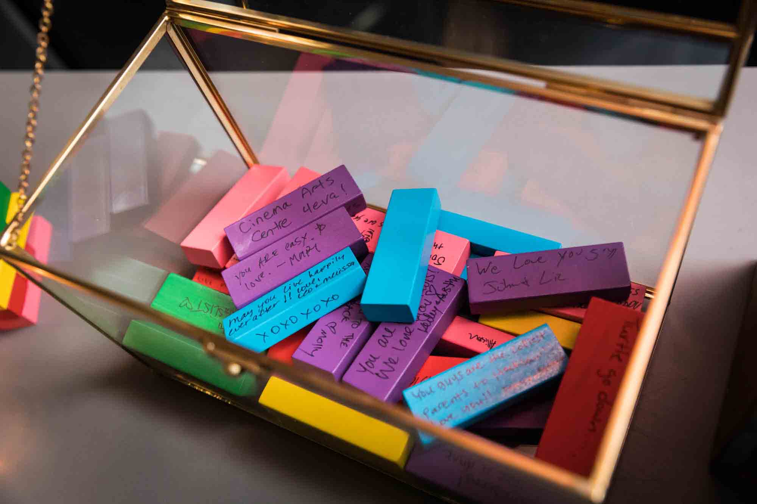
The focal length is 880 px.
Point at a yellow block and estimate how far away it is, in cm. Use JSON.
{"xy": [337, 420], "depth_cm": 38.0}
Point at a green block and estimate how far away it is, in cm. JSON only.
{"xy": [185, 357], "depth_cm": 40.3}
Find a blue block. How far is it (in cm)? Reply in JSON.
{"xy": [488, 381], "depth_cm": 37.1}
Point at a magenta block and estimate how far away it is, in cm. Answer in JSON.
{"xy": [548, 278], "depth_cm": 40.0}
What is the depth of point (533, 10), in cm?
38.3
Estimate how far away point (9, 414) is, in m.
0.457
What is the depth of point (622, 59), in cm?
38.4
